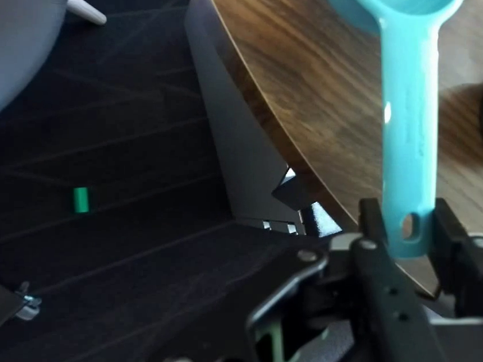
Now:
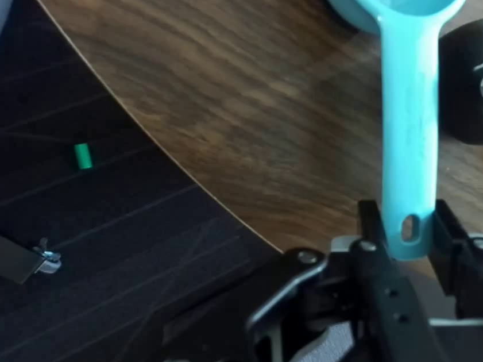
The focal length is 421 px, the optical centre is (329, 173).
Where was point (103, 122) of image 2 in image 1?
[106, 168]
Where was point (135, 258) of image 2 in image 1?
[117, 310]
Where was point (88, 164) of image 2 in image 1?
[85, 208]
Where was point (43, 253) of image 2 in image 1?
[24, 297]
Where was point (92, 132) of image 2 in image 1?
[95, 177]
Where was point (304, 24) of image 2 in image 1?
hidden
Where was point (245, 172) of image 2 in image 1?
[349, 164]
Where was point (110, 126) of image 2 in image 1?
[112, 173]
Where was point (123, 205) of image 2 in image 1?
[114, 253]
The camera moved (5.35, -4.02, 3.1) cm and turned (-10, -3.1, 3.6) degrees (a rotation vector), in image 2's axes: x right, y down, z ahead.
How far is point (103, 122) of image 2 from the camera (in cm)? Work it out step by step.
Same point in image 1: (106, 168)
Lens distortion: small
Without the rotation = (106, 168) rotated by (10, 3.1, -3.6) degrees = (129, 108)
Disparity in x = 129 - 103 = 26 px
Pixels from centre = 129 - 329 = -200 px
Depth = (focal length · move right - pixels from centre · move ahead) / disparity = (421 · 5.35 - (-200) · 3.1) / 26 = (2252.35 - (-620)) / 26 = 2872.35 / 26 = 110.5 cm
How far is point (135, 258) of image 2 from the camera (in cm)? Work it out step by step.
Same point in image 1: (117, 310)
Lens distortion: small
Without the rotation = (117, 310) rotated by (10, 3.1, -3.6) degrees = (159, 241)
Disparity in x = 159 - 135 = 24 px
Pixels from centre = 159 - 329 = -170 px
Depth = (focal length · move right - pixels from centre · move ahead) / disparity = (421 · 5.35 - (-170) · 3.1) / 24 = (2252.35 - (-527)) / 24 = 2779.35 / 24 = 115.8 cm
